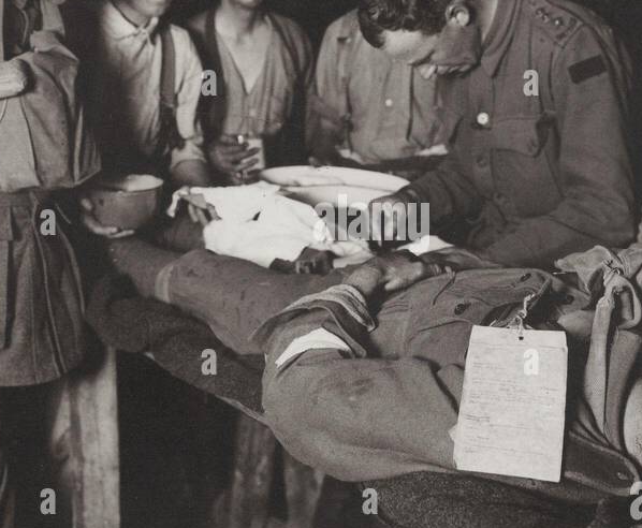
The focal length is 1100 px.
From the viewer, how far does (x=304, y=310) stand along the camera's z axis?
2.21 metres

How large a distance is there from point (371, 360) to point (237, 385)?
0.48 m

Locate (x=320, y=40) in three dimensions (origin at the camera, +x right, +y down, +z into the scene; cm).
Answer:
(0, -82, 402)

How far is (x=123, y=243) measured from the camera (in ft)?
9.81

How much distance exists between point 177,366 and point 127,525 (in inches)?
50.3

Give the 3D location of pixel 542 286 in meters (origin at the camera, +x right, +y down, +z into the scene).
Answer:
(0.43, 0.04, 2.10)

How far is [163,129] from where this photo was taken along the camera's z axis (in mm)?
3381

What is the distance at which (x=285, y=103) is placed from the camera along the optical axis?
11.9 feet

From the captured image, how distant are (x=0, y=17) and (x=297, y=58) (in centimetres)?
118

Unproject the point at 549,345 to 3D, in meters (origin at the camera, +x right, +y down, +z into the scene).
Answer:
(0.39, 0.14, 1.85)

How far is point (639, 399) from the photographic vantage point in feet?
6.09

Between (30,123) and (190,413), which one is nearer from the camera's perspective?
(30,123)

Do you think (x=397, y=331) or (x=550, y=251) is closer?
(x=397, y=331)

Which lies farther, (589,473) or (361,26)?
(361,26)

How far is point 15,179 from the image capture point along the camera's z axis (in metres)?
2.67

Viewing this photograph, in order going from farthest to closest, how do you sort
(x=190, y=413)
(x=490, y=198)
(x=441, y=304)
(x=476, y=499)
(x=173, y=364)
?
(x=190, y=413), (x=490, y=198), (x=173, y=364), (x=441, y=304), (x=476, y=499)

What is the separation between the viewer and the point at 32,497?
10.7 feet

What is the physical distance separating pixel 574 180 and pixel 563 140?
12cm

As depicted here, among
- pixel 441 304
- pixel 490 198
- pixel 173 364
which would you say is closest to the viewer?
pixel 441 304

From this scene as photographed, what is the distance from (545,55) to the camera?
283 centimetres

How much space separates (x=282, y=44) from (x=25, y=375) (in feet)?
4.69

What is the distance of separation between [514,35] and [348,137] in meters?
0.84

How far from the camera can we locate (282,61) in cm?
359
